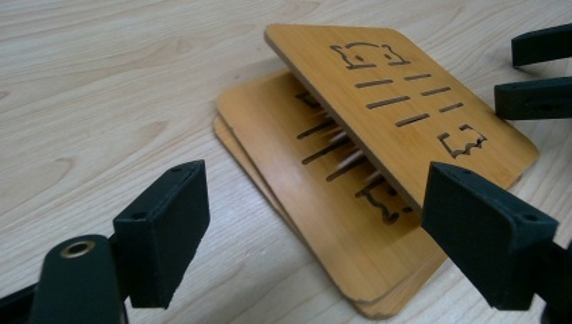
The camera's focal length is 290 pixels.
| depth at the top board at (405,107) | 0.165 m |
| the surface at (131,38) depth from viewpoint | 0.204 m |
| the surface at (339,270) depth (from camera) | 0.132 m |
